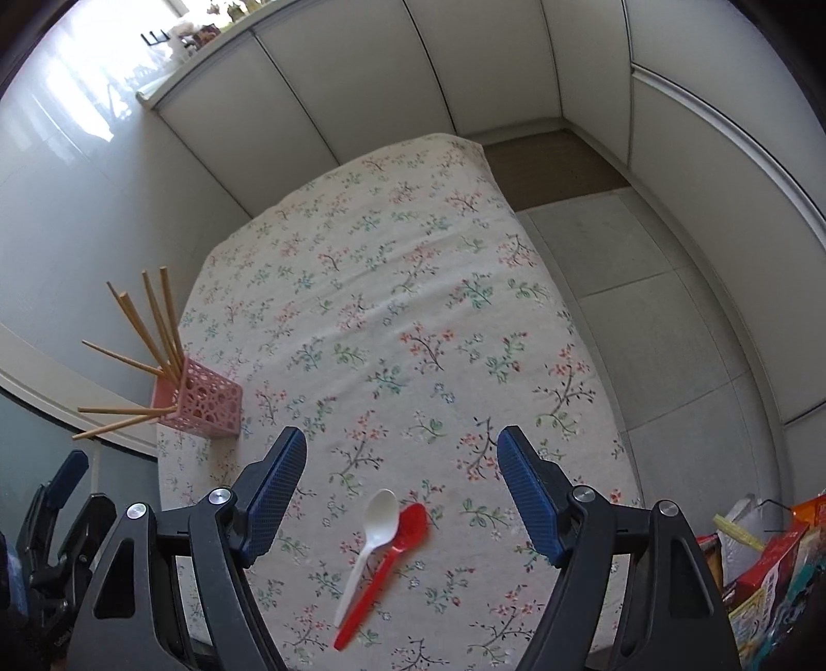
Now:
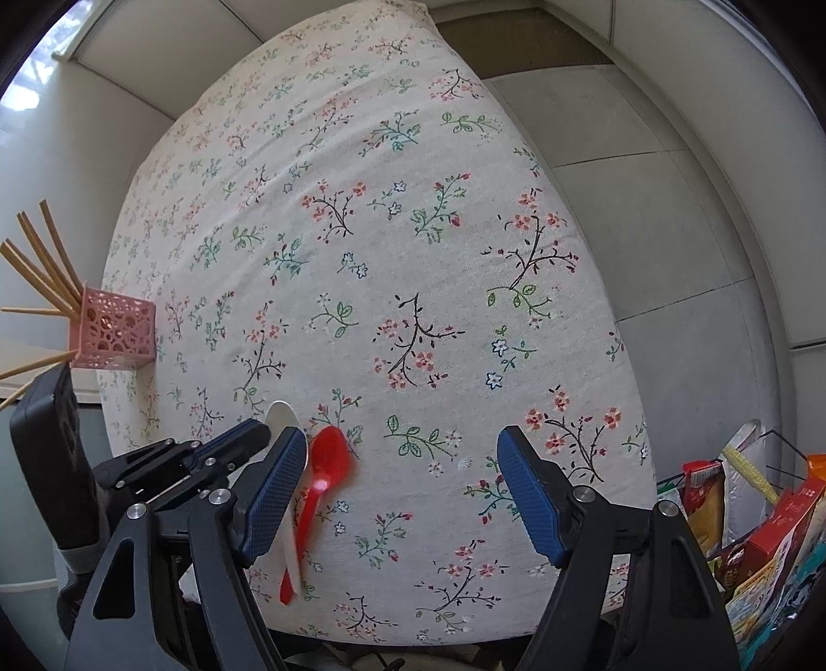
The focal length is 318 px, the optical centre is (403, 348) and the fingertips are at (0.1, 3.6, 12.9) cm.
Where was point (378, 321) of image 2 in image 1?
[461, 434]
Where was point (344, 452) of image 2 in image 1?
[425, 523]
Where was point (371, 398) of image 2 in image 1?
[453, 486]
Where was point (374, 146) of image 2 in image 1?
[458, 301]
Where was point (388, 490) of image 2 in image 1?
[459, 551]
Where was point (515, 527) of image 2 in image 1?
[550, 574]
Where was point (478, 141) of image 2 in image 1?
[533, 306]
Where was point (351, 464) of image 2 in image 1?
[430, 532]
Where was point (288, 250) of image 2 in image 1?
[389, 374]
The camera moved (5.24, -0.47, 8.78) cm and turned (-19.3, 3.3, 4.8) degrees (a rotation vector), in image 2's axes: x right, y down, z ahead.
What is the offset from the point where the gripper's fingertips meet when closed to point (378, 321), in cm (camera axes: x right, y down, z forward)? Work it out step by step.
In image 1: (461, 434)
Lens distortion: small
Without the rotation = (461, 434) rotated by (19.3, -3.3, -4.8) degrees = (443, 320)
Disparity in x = 443 - 378 = 65 px
Pixels from centre = 443 - 403 = 40 px
Depth = (focal length × move right - pixels from centre × move ahead) / disparity = (318 × 5.24 - 40 × 8.78) / 65 = (1666.32 - 351.2) / 65 = 1315.12 / 65 = 20.2 cm
Right of the camera = (x - centre x) × depth / focal length = (378 - 403) × 20.2 / 318 = -1.6 cm
Down from the camera = (y - centre y) × depth / focal length = (321 - 348) × 20.2 / 318 = -1.7 cm
Offset = (right, down, depth) - fingertips = (-1.6, -1.7, 20.2) - (0.1, 3.6, 12.9) = (-1.7, -5.3, 7.3) cm
Between the fingers? no
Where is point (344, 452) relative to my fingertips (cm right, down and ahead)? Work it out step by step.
In image 1: (425, 523)
Lens distortion: too large to triangulate
Depth by eye ≈ 19.3 cm
Right of the camera ≈ -3.8 cm
Down from the camera ≈ 6.6 cm
Offset = (right, down, depth) - fingertips = (-3.8, 6.6, 19.3) - (0.1, 3.6, 12.9) = (-3.9, 3.0, 6.4) cm
Between the fingers? no
